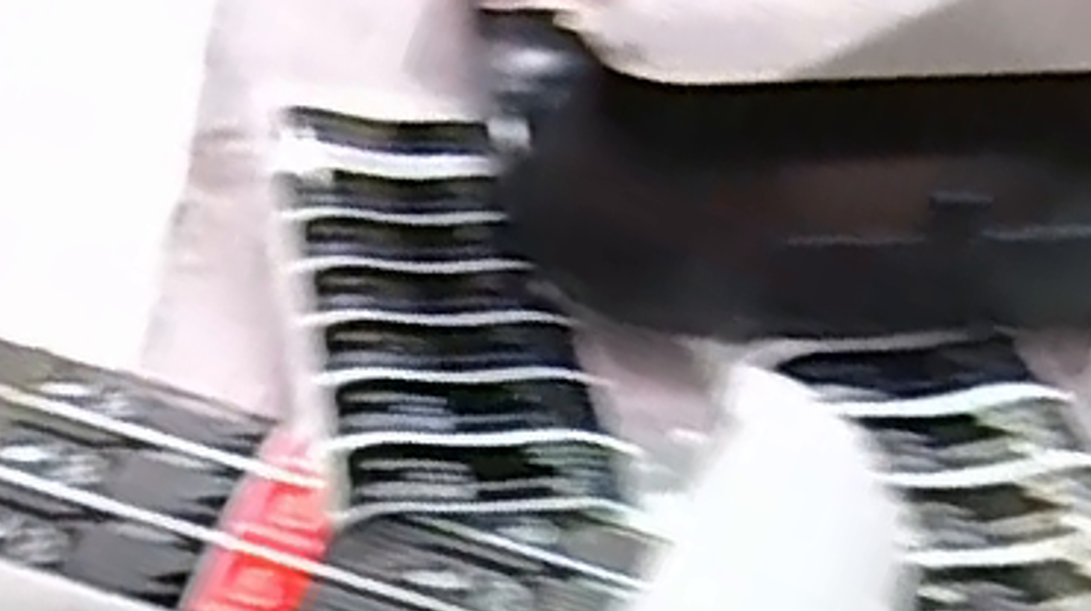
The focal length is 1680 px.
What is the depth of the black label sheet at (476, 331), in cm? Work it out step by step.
Edge pixels: (360, 112), (524, 543)
Actual size ~ 14.2 cm
Size in pixels = sqrt((524 - 360)**2 + (543 - 112)**2) = 461 px
Distance from the camera = focal length * actual size / size in pixels = 1680 * 14.2 / 461 = 51.7 cm
